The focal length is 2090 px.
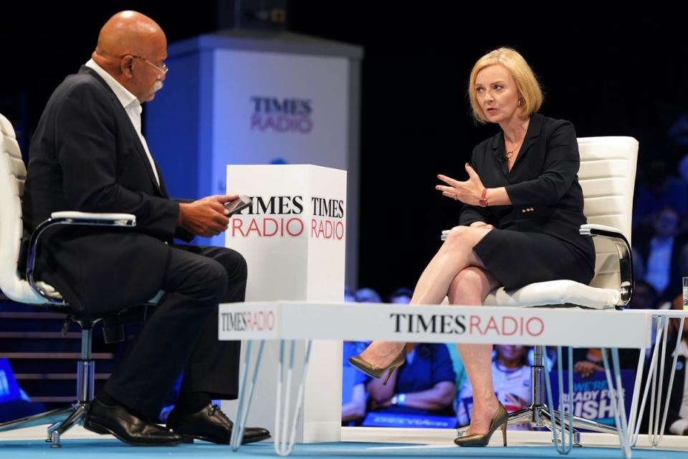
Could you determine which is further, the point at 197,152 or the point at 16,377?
the point at 197,152

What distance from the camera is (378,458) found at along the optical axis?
5.79 metres

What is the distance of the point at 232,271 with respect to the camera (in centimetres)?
670

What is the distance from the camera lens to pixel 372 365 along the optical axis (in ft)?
21.3

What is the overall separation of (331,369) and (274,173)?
2.28 ft

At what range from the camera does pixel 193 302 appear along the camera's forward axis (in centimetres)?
617

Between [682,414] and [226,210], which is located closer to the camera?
[226,210]

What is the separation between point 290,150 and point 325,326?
1080 centimetres

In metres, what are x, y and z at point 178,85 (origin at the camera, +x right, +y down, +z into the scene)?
(-1.26, -1.10, 15.95)

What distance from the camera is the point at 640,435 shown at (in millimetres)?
8430

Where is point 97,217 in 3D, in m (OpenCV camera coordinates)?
(-0.72, -0.04, 6.06)

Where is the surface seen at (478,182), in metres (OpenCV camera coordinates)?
(0.48, -0.17, 7.43)

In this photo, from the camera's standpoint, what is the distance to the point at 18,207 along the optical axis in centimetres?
652

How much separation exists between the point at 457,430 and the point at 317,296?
0.77 metres

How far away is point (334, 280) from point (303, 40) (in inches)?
365

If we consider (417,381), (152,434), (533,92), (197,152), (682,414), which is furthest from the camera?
(197,152)

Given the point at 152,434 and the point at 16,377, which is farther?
the point at 16,377

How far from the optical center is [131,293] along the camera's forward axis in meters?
6.18

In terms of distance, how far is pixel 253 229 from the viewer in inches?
280

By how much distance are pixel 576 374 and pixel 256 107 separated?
5.80 meters

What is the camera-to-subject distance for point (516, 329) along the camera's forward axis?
5379 millimetres

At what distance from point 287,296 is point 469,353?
64cm

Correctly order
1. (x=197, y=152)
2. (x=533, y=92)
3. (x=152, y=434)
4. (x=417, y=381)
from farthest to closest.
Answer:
(x=197, y=152) → (x=417, y=381) → (x=533, y=92) → (x=152, y=434)
